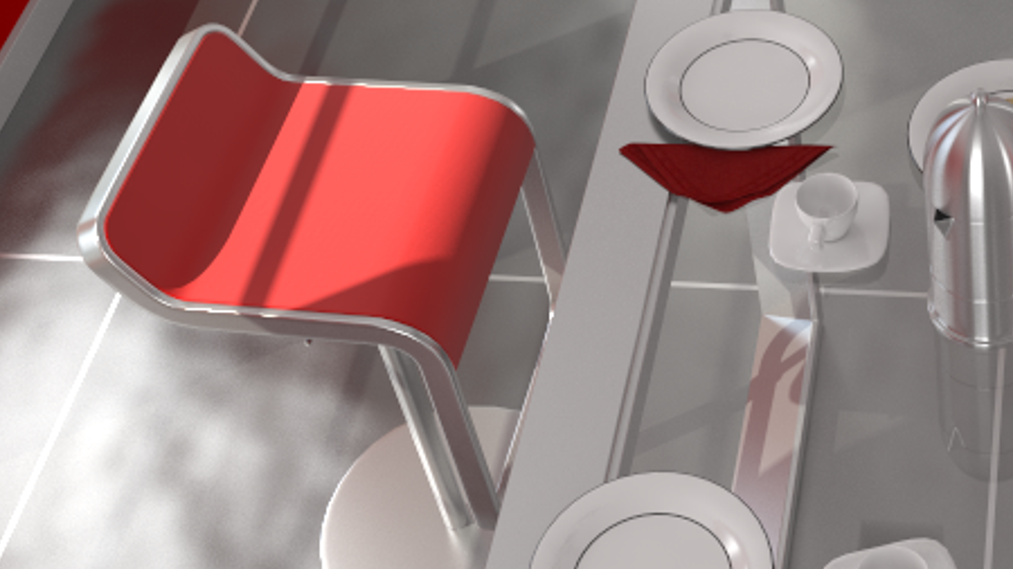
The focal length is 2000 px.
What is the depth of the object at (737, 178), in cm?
206.5
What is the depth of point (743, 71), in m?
2.153
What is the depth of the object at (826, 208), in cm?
197.5
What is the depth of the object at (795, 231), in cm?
199.5
